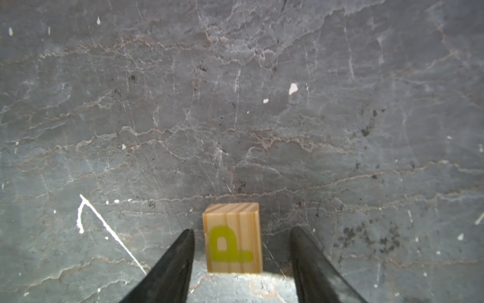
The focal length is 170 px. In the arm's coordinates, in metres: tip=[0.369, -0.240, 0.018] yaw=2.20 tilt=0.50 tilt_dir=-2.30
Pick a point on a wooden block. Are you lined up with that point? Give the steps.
Wooden block: at (231, 220)
Spot straight below the gripper: (241, 240)
Gap right in the picture ≈ -0.004 m
Gap up in the picture ≈ 0.014 m
Picture right, in the arm's axes = (cos(yaw), sin(yaw)) = (cos(2.20), sin(2.20)) = (-0.589, 0.808)
Picture up, in the arm's axes = (-sin(yaw), cos(yaw)) = (-0.808, -0.589)
Move = gap right × picture right + gap up × picture up = -0.004 × (-0.589, 0.808) + 0.014 × (-0.808, -0.589) = (-0.009, -0.011) m
Target = tip + move = (0.369, -0.240) + (-0.009, -0.011) = (0.360, -0.251) m
Distance to move = √((-0.009)² + (-0.011)²) = 0.014 m
Lined up (within 0.02 m)? 0.014 < 0.02, so yes
